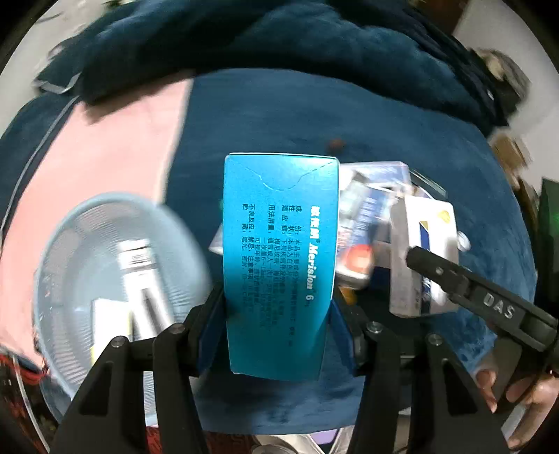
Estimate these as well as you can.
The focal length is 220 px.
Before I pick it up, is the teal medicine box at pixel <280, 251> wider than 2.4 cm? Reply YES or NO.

YES

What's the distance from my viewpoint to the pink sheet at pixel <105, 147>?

30.3 cm

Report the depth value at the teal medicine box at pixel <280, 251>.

10.4 cm

